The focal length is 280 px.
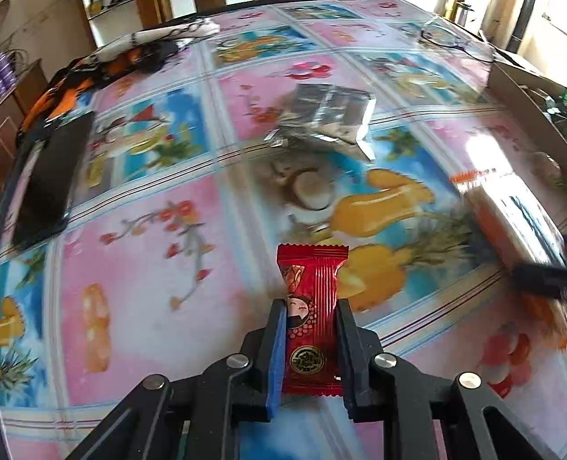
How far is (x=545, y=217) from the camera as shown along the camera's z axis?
0.116m

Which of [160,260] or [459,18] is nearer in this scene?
[160,260]

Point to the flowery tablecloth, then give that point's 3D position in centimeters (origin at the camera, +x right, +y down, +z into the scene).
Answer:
[140, 273], at (-8.3, 2.4, 14.4)

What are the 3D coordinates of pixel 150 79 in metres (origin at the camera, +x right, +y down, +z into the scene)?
(-0.166, -0.182, 0.275)

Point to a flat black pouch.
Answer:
(50,183)

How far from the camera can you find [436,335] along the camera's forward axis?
11.5 cm

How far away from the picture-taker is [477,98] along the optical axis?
0.757ft

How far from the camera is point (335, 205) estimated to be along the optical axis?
0.159 meters

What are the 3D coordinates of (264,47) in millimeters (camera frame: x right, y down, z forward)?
(-29, -226, 292)

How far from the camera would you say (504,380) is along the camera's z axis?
96 millimetres

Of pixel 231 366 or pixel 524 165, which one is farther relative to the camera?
pixel 524 165

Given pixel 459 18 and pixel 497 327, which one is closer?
pixel 497 327

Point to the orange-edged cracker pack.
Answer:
(507, 219)

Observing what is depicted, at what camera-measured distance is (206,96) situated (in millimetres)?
234

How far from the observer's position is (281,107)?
0.213 m

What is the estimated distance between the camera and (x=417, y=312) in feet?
0.403

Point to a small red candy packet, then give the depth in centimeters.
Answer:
(311, 318), 10.8 centimeters

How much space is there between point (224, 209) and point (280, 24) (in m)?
0.363

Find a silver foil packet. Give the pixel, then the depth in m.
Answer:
(323, 115), 0.168 m

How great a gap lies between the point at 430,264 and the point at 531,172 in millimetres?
162

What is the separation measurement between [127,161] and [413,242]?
0.215m

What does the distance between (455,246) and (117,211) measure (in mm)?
219
